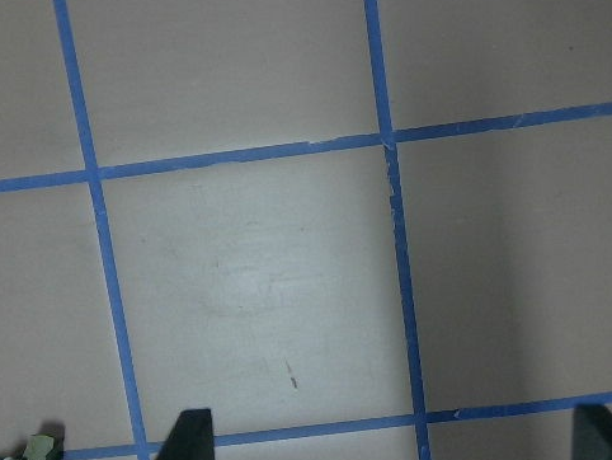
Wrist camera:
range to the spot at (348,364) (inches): 19.7
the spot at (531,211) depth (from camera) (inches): 18.2
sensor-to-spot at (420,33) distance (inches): 17.5
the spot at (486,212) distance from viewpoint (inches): 18.4
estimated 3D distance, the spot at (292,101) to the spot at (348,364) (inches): 8.8
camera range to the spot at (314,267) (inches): 19.1
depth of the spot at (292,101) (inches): 18.2
